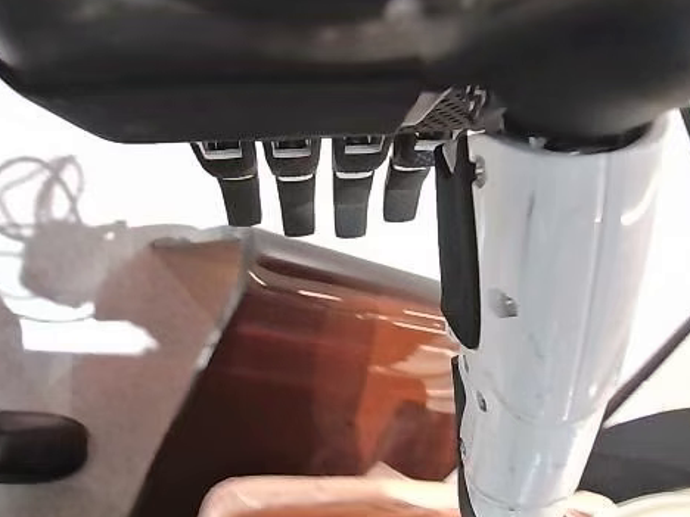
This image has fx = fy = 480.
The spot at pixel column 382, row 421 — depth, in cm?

58.0 cm.

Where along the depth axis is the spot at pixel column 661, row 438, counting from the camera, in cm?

46.3 cm.

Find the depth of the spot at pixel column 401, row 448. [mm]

584 mm.

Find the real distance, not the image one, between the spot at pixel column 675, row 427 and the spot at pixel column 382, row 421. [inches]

11.5 in.

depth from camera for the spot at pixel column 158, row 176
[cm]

53.5 cm.

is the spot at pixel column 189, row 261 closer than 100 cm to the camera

Yes.

